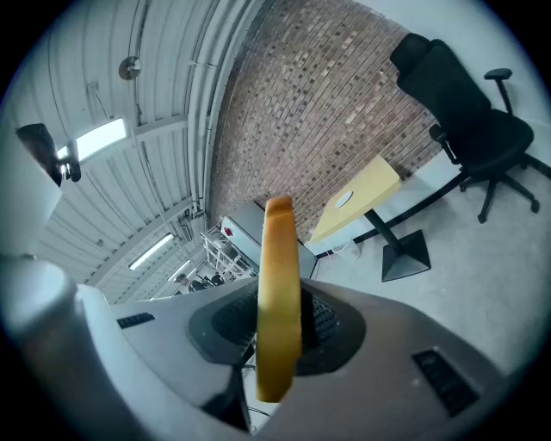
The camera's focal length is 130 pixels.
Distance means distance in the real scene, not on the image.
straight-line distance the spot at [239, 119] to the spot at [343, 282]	2.4 metres
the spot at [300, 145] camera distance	1.3 metres
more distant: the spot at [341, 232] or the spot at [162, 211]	The spot at [162, 211]
